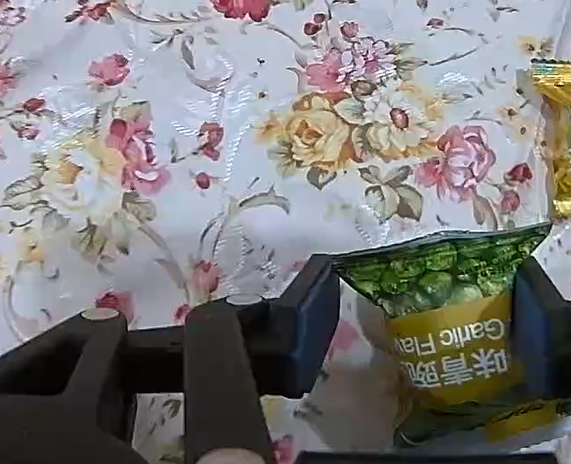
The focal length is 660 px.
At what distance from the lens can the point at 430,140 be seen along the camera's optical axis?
20.5cm

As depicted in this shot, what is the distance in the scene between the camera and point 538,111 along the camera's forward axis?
0.668 ft

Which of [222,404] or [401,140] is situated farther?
[401,140]

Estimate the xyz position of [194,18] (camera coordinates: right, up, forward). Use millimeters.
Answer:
(-33, 72, 219)

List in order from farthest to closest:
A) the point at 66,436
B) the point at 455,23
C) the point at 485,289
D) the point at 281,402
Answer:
the point at 455,23 > the point at 281,402 > the point at 485,289 > the point at 66,436

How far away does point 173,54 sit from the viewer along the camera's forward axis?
0.216 metres

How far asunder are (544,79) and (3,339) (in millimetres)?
193

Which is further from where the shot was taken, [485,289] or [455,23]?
[455,23]

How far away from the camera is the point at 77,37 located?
219mm

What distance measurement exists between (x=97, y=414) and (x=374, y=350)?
0.123m

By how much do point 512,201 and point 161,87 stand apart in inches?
4.73

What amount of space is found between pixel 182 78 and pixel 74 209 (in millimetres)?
56

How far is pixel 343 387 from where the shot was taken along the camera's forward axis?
0.192 meters

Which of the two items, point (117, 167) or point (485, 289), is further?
point (117, 167)

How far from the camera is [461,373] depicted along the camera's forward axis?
0.140 m

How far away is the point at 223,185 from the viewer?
206 millimetres

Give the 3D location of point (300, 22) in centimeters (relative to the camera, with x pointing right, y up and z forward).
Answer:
(0.4, 7.1, 21.7)

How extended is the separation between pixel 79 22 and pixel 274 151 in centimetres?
8.7

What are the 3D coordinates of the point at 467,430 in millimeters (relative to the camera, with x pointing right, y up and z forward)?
(40, -48, 146)

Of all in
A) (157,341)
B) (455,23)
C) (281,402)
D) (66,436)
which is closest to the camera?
(66,436)

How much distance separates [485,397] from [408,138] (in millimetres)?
94

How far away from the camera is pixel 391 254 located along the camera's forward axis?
0.145m

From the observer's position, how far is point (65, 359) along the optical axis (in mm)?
97
